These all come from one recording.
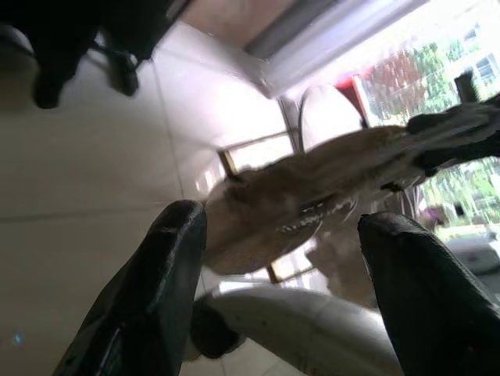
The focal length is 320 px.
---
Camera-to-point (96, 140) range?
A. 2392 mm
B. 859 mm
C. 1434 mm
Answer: B.
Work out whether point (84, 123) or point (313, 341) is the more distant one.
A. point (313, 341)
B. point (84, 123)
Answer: B.
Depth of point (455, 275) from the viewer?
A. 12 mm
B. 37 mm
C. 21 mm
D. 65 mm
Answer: D.
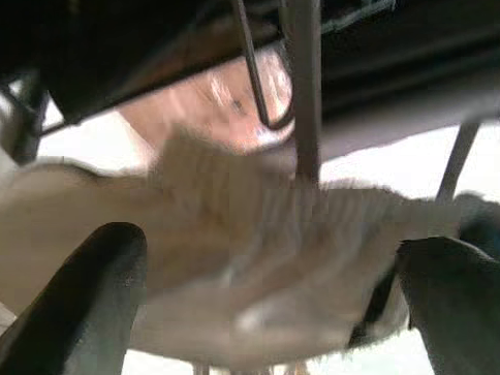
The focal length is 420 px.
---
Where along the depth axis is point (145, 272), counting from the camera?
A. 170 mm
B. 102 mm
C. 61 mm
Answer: B.
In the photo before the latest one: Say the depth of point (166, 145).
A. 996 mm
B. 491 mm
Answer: A.
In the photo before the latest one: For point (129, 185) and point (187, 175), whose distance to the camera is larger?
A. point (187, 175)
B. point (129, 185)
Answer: A.
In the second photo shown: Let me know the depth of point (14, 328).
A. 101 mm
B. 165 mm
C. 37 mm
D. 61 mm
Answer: D.
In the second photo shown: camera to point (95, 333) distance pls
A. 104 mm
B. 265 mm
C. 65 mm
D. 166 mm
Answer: C.
